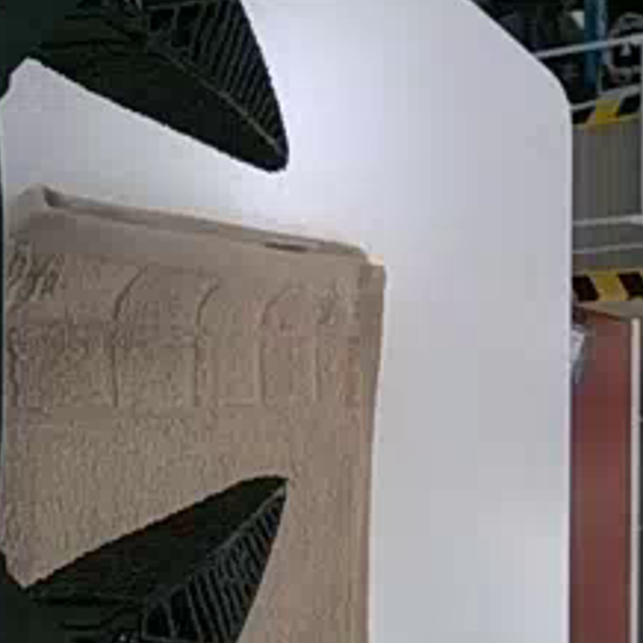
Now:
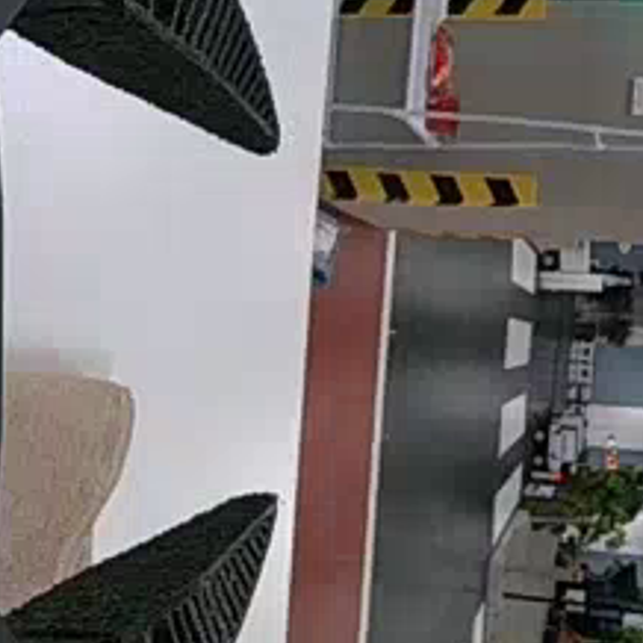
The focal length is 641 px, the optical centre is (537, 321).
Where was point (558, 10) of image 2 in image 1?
out of view
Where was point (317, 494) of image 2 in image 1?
[579, 592]
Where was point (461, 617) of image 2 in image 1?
out of view
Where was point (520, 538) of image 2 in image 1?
out of view
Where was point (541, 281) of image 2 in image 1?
out of view
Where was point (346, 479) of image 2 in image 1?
[606, 573]
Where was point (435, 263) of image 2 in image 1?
out of view
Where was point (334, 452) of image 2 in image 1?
[593, 548]
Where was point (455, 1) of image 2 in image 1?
out of view
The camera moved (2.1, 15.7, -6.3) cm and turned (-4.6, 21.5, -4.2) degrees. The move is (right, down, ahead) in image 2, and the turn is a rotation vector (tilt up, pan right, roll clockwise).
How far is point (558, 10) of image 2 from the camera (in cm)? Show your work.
Same point in image 1: out of view, so can't triangulate
Estimated depth ≈ 213.1 cm
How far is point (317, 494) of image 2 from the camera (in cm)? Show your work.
Same point in image 1: (579, 592)
Lens distortion: small
With the camera's turn undone = (579, 592) rotated by (4.6, -21.5, 4.2) degrees = (315, 539)
Disparity in y = 539 - 494 = 45 px
Pixels from centre = 539 - 321 = 218 px
Depth = (focal length · move down - pixels from centre · move ahead) / disparity = (641 · 15.7 - 218 · (-6.3)) / 45 = (10063.7 - (-1373.4)) / 45 = 11437.1 / 45 = 254.2 cm
